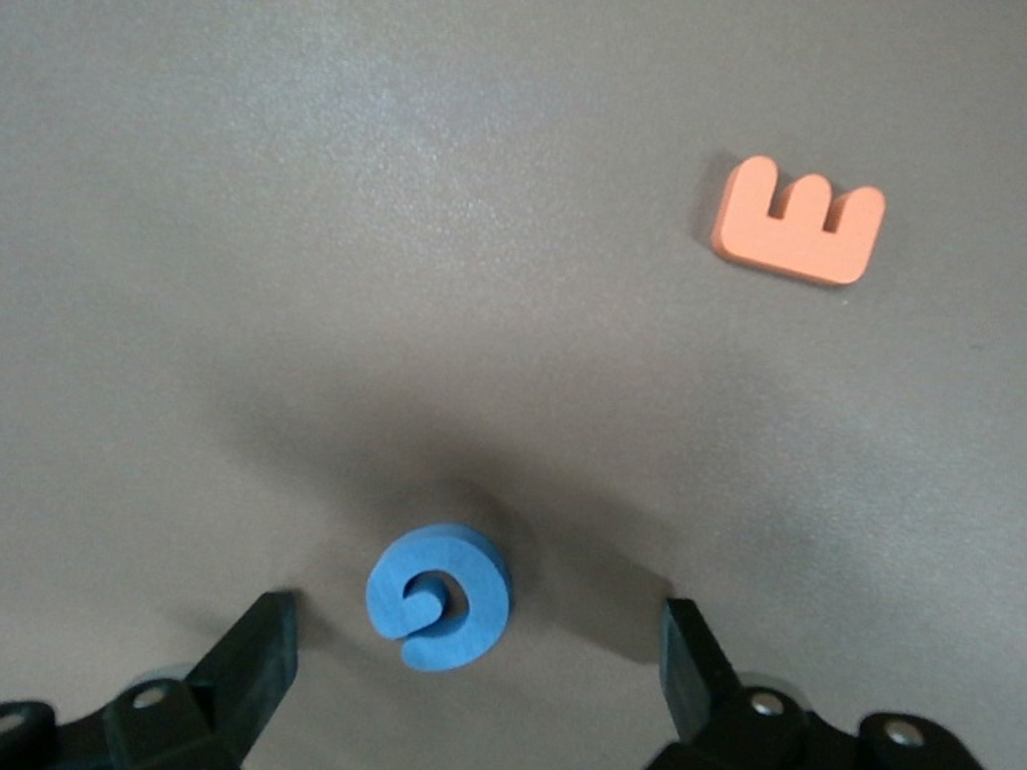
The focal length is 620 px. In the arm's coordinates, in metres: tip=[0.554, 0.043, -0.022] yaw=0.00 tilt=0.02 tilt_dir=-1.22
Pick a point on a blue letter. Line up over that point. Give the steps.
Blue letter: at (437, 595)
Going straight down, the gripper lands at: (479, 627)
Error right in the picture ≈ -0.008 m
Error up in the picture ≈ 0.018 m
Picture right, in the arm's axes = (cos(yaw), sin(yaw)) = (cos(0.00), sin(0.00)) = (1.000, 0.000)
Picture up, in the arm's axes = (-sin(yaw), cos(yaw)) = (0.000, 1.000)
Move = error right * picture right + error up * picture up = -0.008 * (1.000, 0.000) + 0.018 * (0.000, 1.000) = (-0.008, 0.018) m
Target = tip + move = (0.554, 0.043) + (-0.008, 0.018) = (0.546, 0.061) m
Length of the move = sqrt((-0.008)^2 + 0.018^2) = 0.01970 m
Already lined up (within 0.02 m)? 0.01970 < 0.02, so yes
